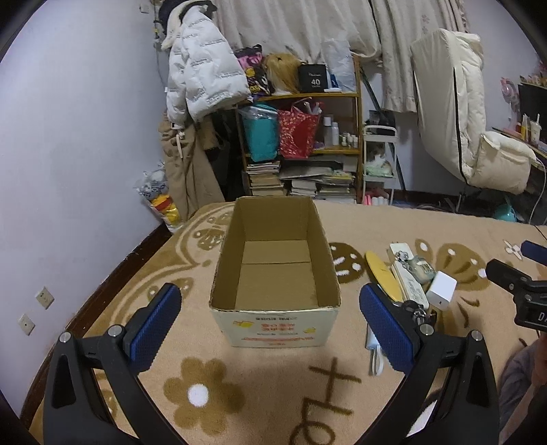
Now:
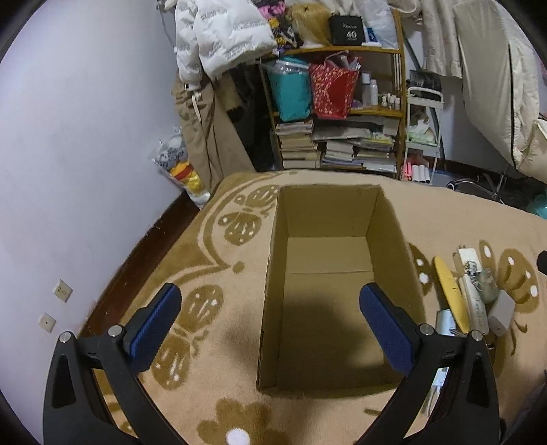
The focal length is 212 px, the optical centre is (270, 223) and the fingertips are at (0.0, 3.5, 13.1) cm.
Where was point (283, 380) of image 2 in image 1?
[236, 339]
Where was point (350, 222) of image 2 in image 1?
[294, 228]
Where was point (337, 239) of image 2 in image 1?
[284, 241]
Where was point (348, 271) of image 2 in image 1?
[292, 262]
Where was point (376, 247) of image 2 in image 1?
[312, 245]
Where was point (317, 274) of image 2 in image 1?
[266, 264]
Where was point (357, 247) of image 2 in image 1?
[300, 246]
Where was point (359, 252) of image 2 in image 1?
[301, 249]
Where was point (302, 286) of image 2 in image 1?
[254, 272]
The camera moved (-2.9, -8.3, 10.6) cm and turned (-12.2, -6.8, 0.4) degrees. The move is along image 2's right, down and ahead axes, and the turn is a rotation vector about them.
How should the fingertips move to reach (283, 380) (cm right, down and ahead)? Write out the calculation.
Match in image 1: (236, 339)
Lens distortion: too large to triangulate
Estimated depth ≈ 20.0 cm
Right of the camera ≈ 1.6 cm
Down from the camera ≈ 18.7 cm
From the fingertips = (right, down, depth) − fingertips = (1.6, 18.7, 20.0) − (0.0, 3.5, 13.1) = (1.6, 15.2, 6.9) cm
Would closing now pinch that exact spot? no
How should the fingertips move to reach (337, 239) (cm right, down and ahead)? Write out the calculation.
Match in image 1: (284, 241)
Lens distortion: small
Without the rotation = (284, 241) rotated by (12.2, 6.8, -0.4) degrees = (310, 195)
Shift in y = 195 − 239 = -44 px
Pixels from centre = 195 − 223 = -28 px
Depth = (focal length × move down − pixels from centre × move ahead) ÷ shift = (212 × (-8.3) − (-28) × 10.6) ÷ (-44) = (-1759.6 − (-296.8)) ÷ (-44) = -1462.8 ÷ (-44) = 33.2 cm
Right of the camera ≈ 11.0 cm
Down from the camera ≈ 2.5 cm
From the fingertips = (right, down, depth) − fingertips = (11.0, 2.5, 33.2) − (0.0, 3.5, 13.1) = (11.0, -1.0, 20.1) cm
Would closing now pinch that exact spot? no
